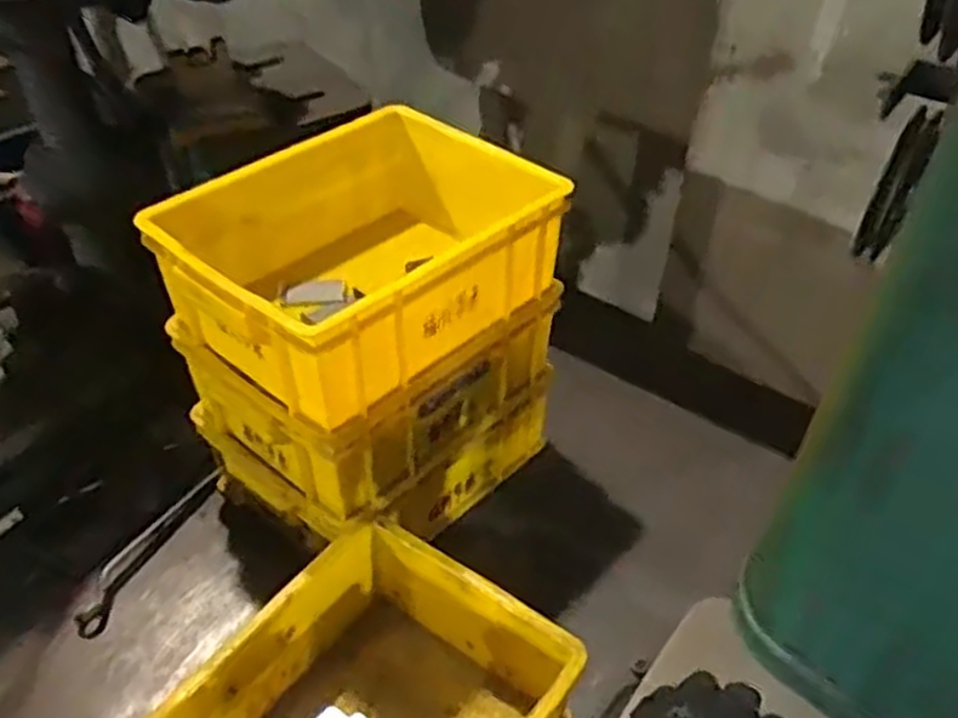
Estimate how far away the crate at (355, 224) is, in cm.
85.7
